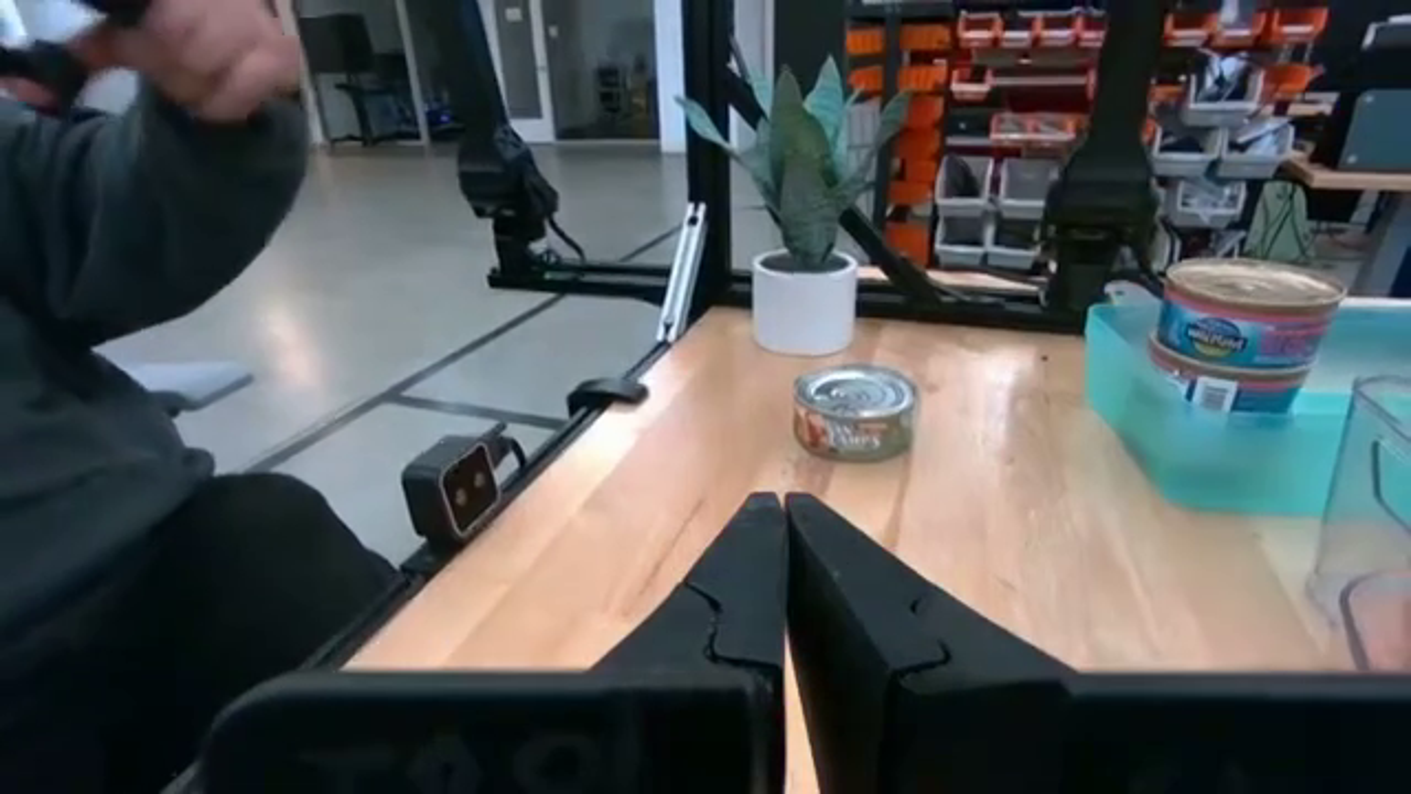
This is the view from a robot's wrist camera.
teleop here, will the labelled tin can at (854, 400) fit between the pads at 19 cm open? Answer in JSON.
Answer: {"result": true}
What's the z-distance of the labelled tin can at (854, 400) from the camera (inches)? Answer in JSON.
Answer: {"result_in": 18.8}
